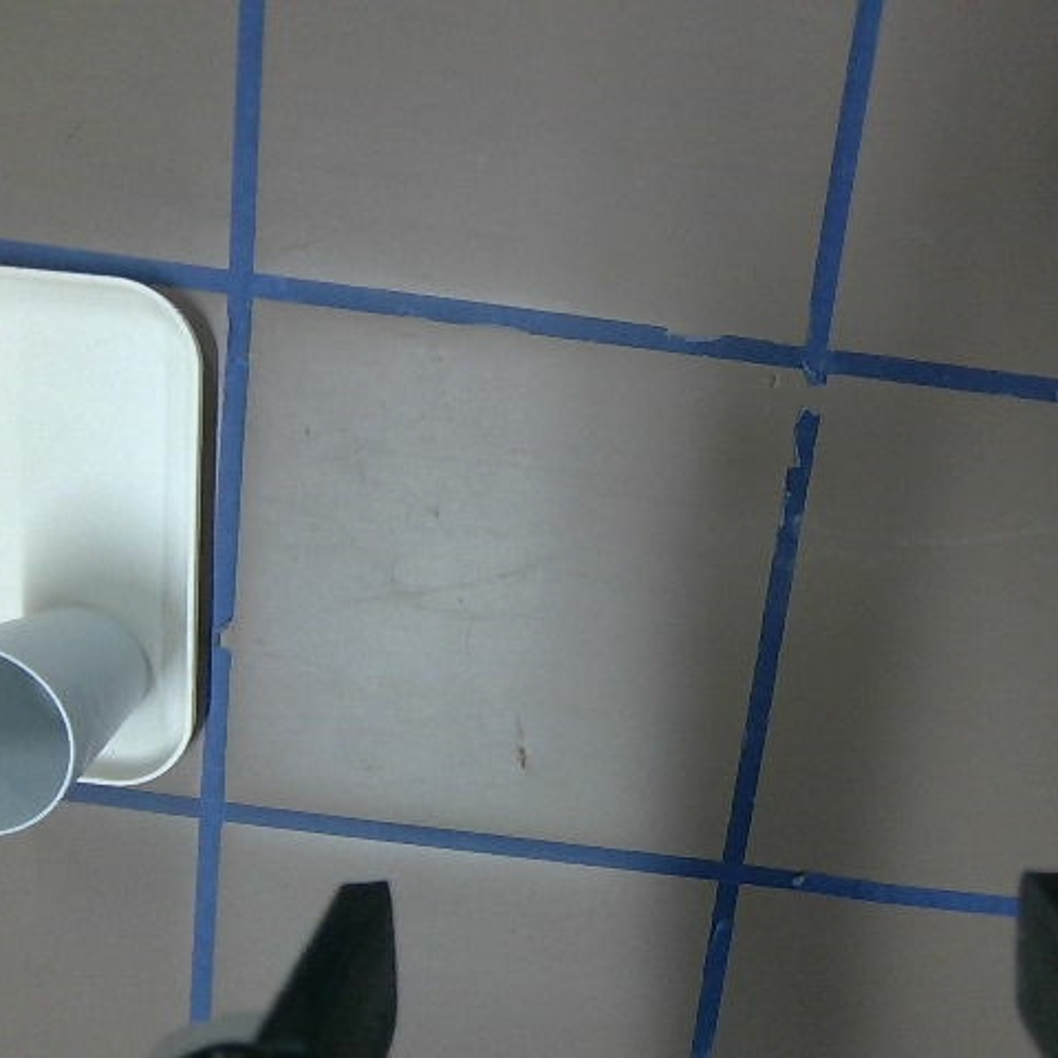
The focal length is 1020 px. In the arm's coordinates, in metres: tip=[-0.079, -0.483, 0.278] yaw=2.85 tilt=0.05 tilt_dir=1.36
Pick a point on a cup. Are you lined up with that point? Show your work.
Cup: at (20, 699)
Where the gripper would land: (651, 558)
Gap right in the image ≈ -0.268 m
Gap up in the image ≈ -0.051 m
Image right, in the arm's axes = (cos(yaw), sin(yaw)) = (cos(2.85), sin(2.85)) = (-0.958, 0.287)
Image up, in the arm's axes = (-sin(yaw), cos(yaw)) = (-0.287, -0.958)
Move = gap right × image right + gap up × image up = -0.268 × (-0.958, 0.287) + (-0.051) × (-0.287, -0.958) = (0.271, -0.028) m
Goal = tip + move = (-0.079, -0.483) + (0.271, -0.028) = (0.192, -0.511) m
Length of the move = √(0.271² + (-0.028)²) = 0.272 m
Lined up (within 0.02 m)? 0.272 ≥ 0.02, so no
